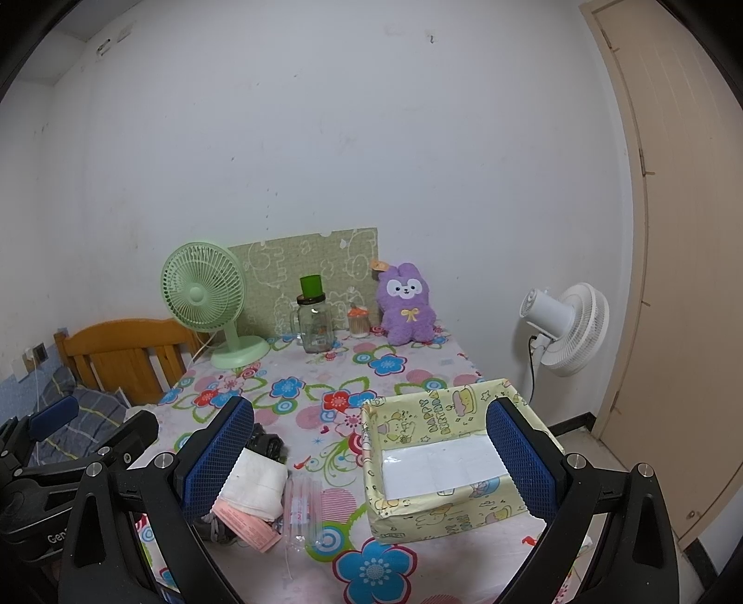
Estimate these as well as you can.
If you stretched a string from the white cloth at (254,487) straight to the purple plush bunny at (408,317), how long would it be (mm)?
516 millimetres.
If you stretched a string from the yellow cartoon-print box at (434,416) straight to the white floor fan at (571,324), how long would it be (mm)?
586 millimetres.
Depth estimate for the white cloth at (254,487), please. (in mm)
272 millimetres.
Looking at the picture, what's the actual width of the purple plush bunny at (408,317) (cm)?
12.2 centimetres.
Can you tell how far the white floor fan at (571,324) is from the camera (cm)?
65.9 centimetres.
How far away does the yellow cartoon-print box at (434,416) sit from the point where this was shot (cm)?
34.7 centimetres.
